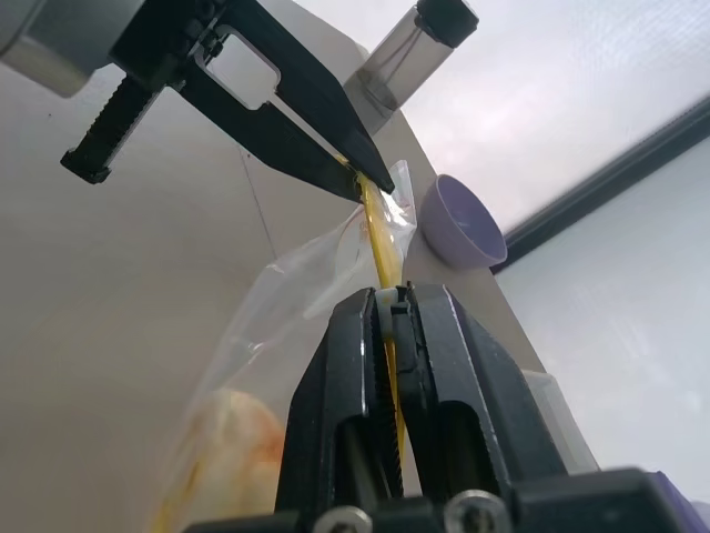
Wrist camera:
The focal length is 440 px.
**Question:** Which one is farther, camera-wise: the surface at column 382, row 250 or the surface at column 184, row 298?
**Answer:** The surface at column 184, row 298, I'd say.

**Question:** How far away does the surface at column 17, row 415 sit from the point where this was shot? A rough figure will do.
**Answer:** Depth: 0.17 m.

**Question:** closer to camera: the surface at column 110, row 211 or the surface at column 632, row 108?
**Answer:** Pretty sure it's the surface at column 110, row 211.

